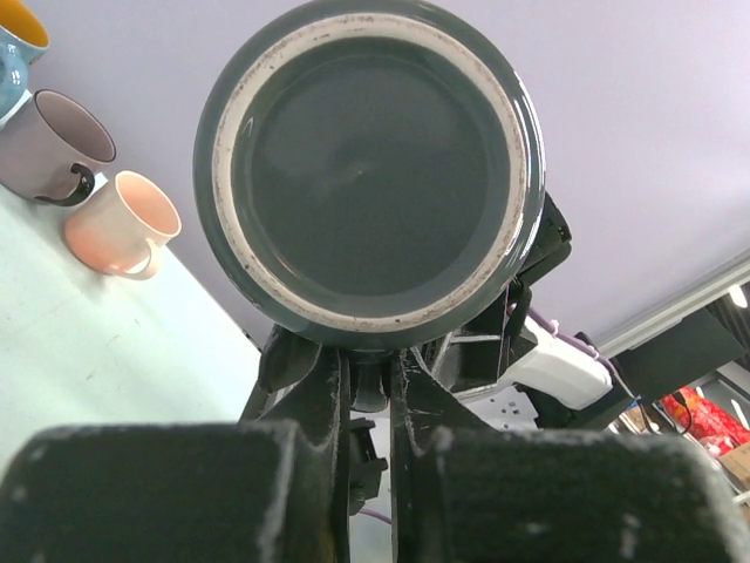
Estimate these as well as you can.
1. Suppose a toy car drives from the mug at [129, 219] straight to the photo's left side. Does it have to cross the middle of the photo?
no
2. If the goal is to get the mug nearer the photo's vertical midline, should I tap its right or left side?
left
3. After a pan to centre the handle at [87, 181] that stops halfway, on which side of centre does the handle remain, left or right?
left
